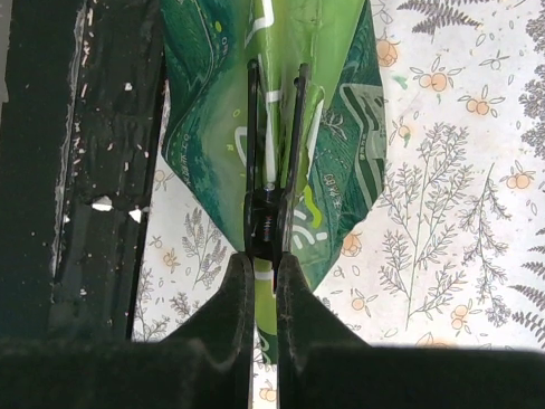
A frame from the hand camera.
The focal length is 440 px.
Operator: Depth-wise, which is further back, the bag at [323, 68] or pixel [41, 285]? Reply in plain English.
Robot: Pixel [41, 285] is farther.
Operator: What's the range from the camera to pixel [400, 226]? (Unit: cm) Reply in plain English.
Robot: The camera is 32.5 cm from pixel [400, 226].
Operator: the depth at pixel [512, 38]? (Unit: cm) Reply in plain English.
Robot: 31.0 cm from the camera.
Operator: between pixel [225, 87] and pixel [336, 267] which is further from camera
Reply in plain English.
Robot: Pixel [336, 267] is deeper.
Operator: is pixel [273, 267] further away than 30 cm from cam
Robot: nope
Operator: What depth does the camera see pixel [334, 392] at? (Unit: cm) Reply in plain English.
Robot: 3.2 cm.
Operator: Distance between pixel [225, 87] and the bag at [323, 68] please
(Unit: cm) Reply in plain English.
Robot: Close to 4.4 cm.
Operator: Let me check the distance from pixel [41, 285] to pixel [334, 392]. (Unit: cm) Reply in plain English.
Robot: Somewhere around 36.6 cm.
